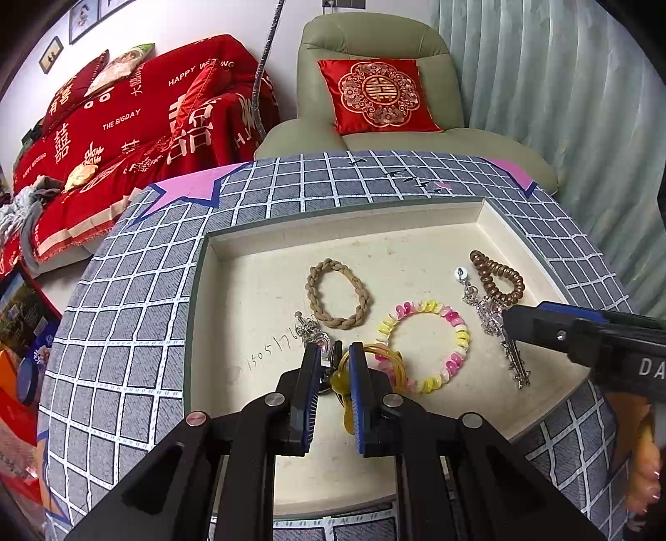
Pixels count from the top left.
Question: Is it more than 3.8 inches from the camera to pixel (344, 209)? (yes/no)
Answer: Yes

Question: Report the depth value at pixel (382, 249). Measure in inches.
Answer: Roughly 9.0 inches.

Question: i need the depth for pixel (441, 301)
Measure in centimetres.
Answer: It's roughly 19.1 centimetres from the lens.

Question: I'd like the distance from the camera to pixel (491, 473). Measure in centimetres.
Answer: It's roughly 4.3 centimetres from the lens.

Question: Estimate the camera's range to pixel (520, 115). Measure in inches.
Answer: Roughly 26.8 inches.

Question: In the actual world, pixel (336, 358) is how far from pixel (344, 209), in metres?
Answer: Roughly 0.130 metres in a straight line.

